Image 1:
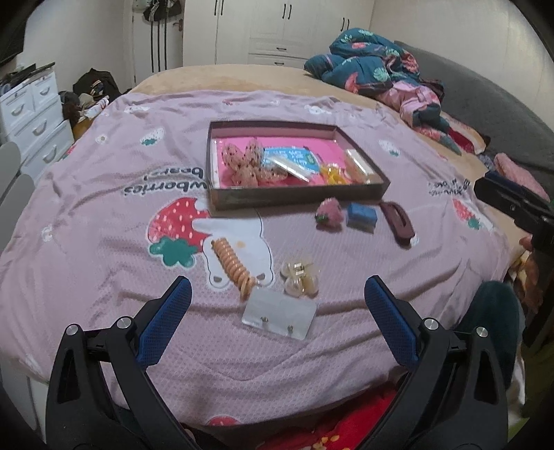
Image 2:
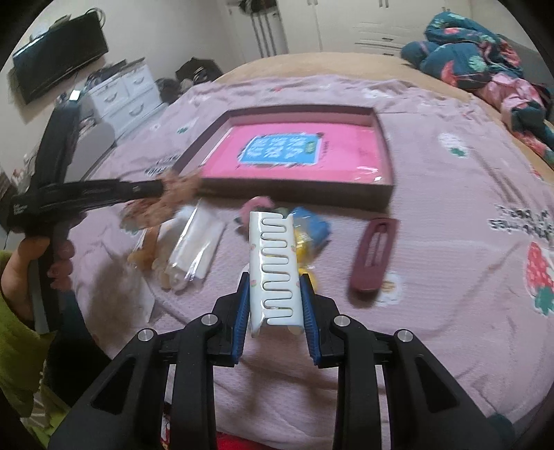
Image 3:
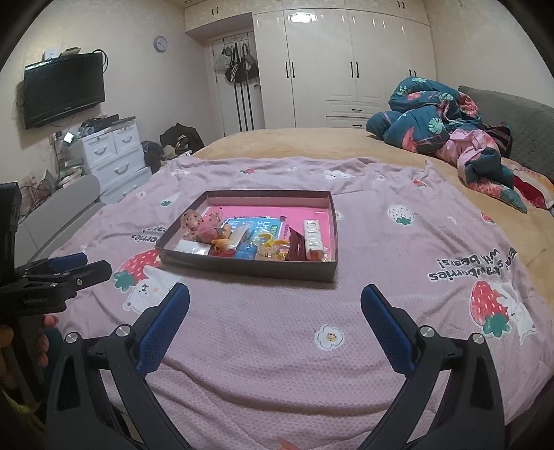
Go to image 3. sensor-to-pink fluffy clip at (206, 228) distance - 35 centimeters.
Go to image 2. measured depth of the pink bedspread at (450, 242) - 17 centimeters.
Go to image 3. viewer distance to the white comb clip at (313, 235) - 32 centimeters.
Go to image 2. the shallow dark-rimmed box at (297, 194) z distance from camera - 24 centimeters.
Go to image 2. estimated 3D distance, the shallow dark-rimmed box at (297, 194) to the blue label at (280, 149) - 12 centimeters.
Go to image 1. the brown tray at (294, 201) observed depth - 31 centimeters.
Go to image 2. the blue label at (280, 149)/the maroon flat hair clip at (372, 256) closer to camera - The maroon flat hair clip.
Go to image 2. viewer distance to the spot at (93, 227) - 31 centimeters.
